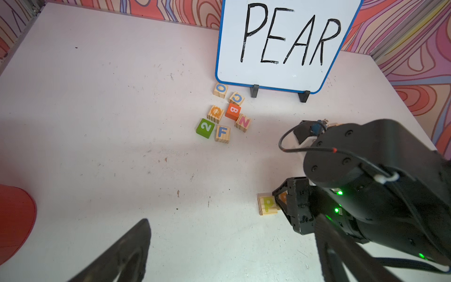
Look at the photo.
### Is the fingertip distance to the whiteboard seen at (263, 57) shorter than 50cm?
yes

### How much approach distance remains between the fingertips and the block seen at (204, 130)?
approx. 236mm

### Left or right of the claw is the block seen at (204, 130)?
left

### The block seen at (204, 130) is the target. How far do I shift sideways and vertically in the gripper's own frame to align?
left by 45mm / down by 46mm

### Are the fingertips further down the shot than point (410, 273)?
no

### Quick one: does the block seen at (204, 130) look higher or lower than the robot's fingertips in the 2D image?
higher

